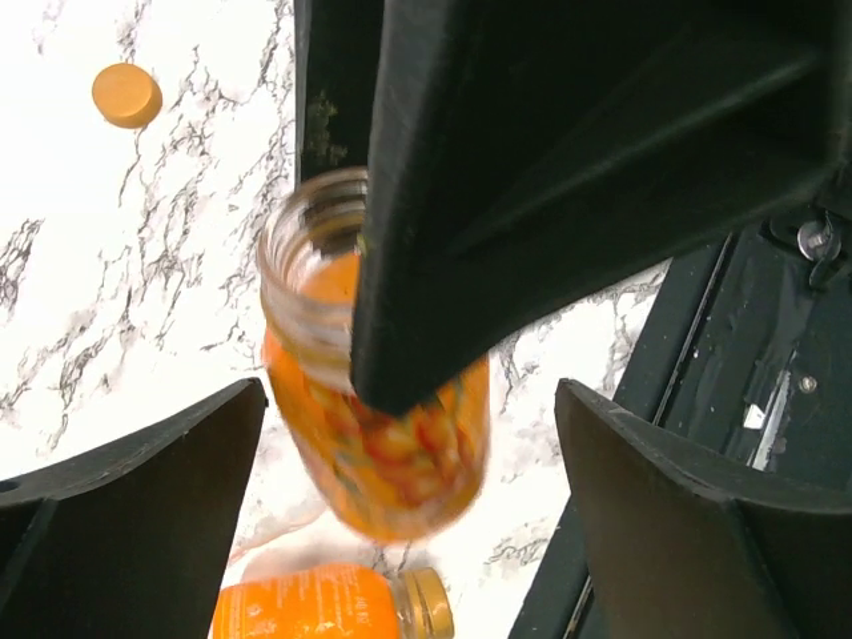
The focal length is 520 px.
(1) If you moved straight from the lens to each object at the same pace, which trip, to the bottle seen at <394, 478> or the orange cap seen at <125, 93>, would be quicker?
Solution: The bottle
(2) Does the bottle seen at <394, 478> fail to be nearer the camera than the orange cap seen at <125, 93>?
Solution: No
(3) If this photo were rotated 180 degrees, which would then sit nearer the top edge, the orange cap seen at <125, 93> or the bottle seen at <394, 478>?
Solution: The bottle
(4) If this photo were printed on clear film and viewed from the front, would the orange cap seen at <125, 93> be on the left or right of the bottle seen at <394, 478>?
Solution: Left
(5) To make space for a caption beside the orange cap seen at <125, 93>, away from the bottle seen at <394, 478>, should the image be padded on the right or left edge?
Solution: Left
